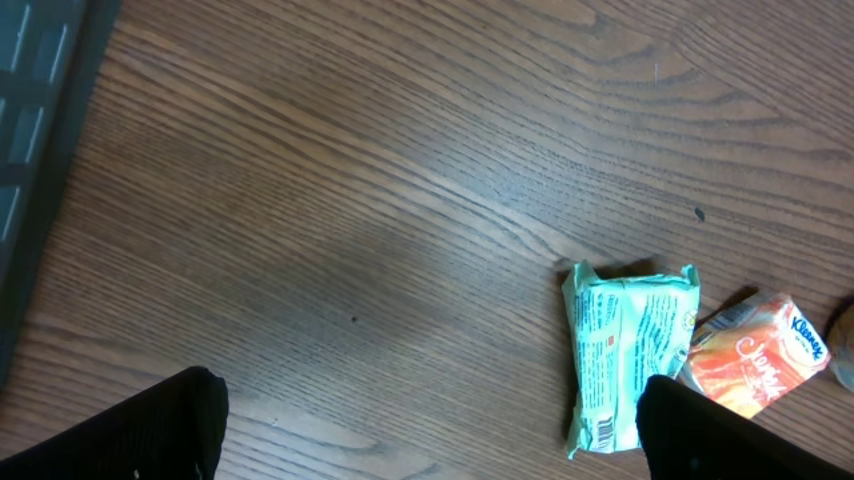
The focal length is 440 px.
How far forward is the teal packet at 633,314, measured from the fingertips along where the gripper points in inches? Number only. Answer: 5
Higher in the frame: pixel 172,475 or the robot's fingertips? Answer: the robot's fingertips
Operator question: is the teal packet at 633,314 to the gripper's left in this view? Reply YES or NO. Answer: NO
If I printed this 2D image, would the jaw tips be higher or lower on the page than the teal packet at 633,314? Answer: lower
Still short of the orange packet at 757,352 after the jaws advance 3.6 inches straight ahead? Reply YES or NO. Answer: YES
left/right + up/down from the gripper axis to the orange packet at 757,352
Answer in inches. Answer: 7 to the right, 4 down
